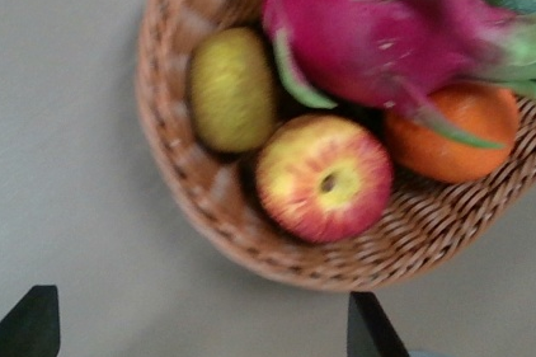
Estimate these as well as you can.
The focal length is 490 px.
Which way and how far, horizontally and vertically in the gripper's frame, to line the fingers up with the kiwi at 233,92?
Right 9 millimetres, up 75 millimetres
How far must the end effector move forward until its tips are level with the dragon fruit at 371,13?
67 millimetres
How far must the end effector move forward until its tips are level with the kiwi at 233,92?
97 millimetres
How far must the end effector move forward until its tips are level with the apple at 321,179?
99 millimetres
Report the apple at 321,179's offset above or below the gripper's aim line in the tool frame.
Up 29 millimetres
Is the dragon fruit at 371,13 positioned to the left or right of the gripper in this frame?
Right
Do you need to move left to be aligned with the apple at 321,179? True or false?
False
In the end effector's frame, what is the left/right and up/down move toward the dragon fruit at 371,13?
Right 72 millimetres, up 110 millimetres
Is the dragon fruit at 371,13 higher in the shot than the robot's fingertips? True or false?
True
